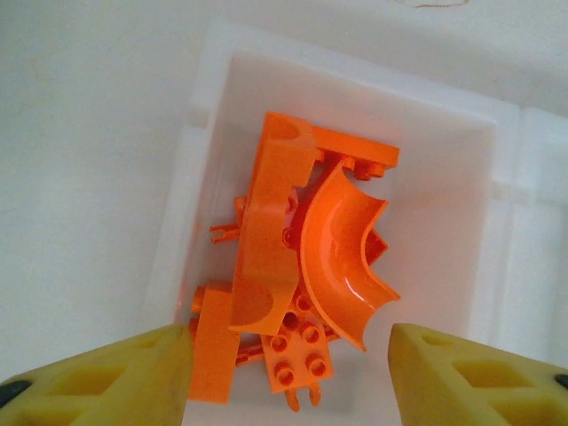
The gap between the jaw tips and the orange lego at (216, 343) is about 6.5cm.
